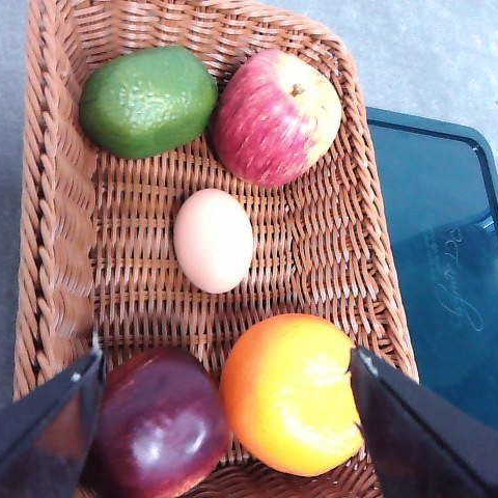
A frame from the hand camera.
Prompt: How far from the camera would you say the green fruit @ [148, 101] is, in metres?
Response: 0.242 m.

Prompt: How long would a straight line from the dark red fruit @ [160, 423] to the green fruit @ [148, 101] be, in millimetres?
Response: 155 mm.

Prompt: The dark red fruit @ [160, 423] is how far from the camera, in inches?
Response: 7.4 in.

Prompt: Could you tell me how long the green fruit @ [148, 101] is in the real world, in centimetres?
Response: 7.8 cm.

